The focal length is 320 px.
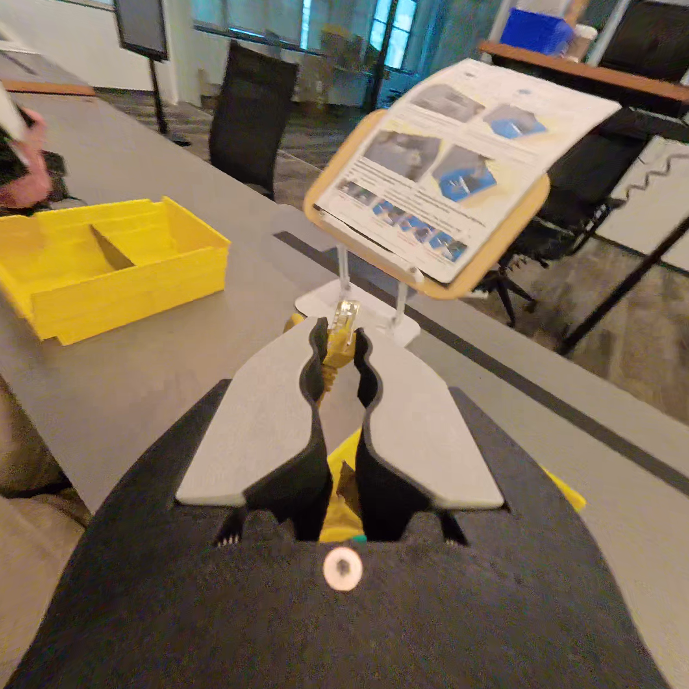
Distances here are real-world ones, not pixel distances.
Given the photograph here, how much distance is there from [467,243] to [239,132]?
1.333 meters

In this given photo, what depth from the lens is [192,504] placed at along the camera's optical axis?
6.1 cm

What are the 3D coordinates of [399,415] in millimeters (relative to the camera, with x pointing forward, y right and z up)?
(82, 14, -18)

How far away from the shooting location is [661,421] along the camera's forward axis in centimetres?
59.8

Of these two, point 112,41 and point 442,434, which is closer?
point 442,434

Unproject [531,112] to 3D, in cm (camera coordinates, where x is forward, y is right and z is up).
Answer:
(50.0, 28.6, 35.6)

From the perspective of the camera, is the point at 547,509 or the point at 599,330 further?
the point at 599,330

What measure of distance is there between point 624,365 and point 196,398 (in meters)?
2.487

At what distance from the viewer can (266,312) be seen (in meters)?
0.599

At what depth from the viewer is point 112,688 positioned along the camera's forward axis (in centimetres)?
3.7

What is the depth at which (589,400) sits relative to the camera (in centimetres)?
60.0

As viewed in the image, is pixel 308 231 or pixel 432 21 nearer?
pixel 308 231

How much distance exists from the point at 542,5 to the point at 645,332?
7.249 ft

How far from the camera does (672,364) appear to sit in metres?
2.115

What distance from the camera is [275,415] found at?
0.081m

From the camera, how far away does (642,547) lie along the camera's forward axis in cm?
40.7

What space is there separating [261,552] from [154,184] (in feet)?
3.716

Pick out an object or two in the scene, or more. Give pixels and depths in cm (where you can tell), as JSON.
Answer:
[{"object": "grey table", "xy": [209, 382]}, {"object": "wooden stand", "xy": [526, 204], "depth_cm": 44.3}, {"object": "yellow ethernet cord", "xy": [334, 356]}]
